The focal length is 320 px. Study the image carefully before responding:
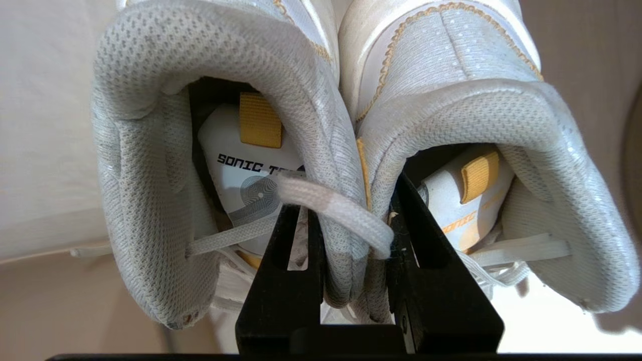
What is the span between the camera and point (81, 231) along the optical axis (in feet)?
1.275

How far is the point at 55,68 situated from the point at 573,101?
2.231 feet

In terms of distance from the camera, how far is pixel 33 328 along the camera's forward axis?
1.264 ft

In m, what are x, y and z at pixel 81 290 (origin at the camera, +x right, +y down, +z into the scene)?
(-0.295, 0.133, 0.389)

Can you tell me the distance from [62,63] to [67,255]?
232mm

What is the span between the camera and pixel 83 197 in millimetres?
389

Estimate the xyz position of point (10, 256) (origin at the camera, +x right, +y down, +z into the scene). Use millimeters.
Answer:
(-371, 90, 380)

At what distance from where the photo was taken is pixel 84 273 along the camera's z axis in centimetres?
38.9

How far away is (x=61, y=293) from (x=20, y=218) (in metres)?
0.102

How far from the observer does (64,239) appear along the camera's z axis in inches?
15.20

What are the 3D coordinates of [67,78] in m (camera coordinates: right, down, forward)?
(-0.306, -0.123, 0.383)

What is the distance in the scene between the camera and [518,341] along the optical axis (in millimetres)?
457

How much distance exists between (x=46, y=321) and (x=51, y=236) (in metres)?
0.103

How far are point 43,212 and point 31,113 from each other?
120 millimetres

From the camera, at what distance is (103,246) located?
38.7 cm

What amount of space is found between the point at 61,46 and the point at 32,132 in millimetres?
109

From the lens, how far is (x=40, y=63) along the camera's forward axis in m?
0.380

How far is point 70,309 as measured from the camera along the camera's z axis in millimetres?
389
